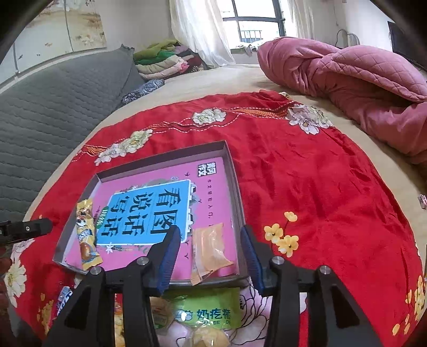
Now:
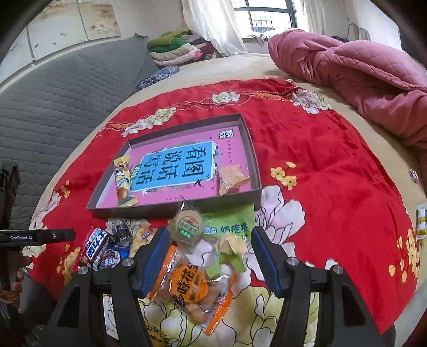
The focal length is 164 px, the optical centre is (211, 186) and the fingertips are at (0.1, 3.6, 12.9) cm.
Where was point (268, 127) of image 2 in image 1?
[261, 160]
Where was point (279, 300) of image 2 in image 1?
out of view
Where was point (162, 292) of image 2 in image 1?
out of view
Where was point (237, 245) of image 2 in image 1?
[216, 342]
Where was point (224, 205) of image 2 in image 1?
[201, 287]
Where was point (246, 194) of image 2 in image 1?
[228, 282]
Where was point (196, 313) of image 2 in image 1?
out of view
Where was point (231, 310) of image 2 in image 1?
out of view
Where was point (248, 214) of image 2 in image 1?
[232, 297]
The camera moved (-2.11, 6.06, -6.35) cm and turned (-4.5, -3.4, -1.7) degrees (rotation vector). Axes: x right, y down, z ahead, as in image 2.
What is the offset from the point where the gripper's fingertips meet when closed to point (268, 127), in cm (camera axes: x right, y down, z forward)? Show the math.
In image 1: (261, 160)
Lens distortion: too large to triangulate
Depth by eye ≈ 30.3 cm
Right of the camera ≈ 11.6 cm
Down from the camera ≈ -11.9 cm
Offset = (right, down, depth) - fingertips = (11.6, -11.9, 30.3) - (0.1, 3.6, 12.9) = (11.5, -15.5, 17.4) cm
Would closing now pinch that exact spot? no
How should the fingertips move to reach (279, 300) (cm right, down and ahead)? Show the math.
In image 1: out of view, so can't triangulate
Depth by eye ≈ 11.7 cm
Right of the camera ≈ 6.4 cm
Down from the camera ≈ 10.7 cm
Offset = (right, down, depth) - fingertips = (6.4, 10.7, 11.7) - (0.1, 3.6, 12.9) = (6.3, 7.1, -1.2) cm
Would closing now pinch that exact spot? no
